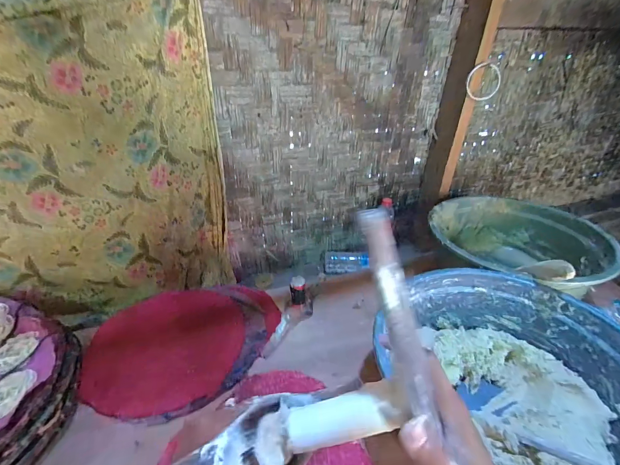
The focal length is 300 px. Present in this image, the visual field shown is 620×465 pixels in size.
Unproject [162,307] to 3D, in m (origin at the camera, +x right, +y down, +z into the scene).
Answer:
(-0.398, 0.203, 0.820)

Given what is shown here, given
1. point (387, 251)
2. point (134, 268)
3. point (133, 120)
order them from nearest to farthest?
1. point (387, 251)
2. point (133, 120)
3. point (134, 268)

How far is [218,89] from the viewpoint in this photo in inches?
29.93

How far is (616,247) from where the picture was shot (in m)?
0.724

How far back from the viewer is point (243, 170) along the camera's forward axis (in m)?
0.890

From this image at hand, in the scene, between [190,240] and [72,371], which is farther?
[190,240]

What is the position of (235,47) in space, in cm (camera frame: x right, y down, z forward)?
(-17.7, -43.9, 72.4)

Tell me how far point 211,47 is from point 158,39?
0.125 metres

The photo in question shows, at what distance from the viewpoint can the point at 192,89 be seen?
71.6 centimetres

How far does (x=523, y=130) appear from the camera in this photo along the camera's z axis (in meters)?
1.147

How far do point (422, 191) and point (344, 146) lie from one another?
0.365m

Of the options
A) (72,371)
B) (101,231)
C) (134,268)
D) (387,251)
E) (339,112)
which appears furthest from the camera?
(339,112)

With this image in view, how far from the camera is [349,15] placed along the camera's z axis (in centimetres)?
76.4

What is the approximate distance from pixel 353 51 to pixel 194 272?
75.0 centimetres

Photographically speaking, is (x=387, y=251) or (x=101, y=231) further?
(x=101, y=231)

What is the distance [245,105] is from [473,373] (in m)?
0.818

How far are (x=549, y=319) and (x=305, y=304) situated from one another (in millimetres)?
523

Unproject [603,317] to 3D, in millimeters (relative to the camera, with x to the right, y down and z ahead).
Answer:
(509, 147, 528)

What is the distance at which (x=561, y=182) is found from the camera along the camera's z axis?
1.409 metres

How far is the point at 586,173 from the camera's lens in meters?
1.467

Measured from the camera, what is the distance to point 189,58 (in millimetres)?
685

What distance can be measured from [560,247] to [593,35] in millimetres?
801

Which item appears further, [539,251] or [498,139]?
[498,139]
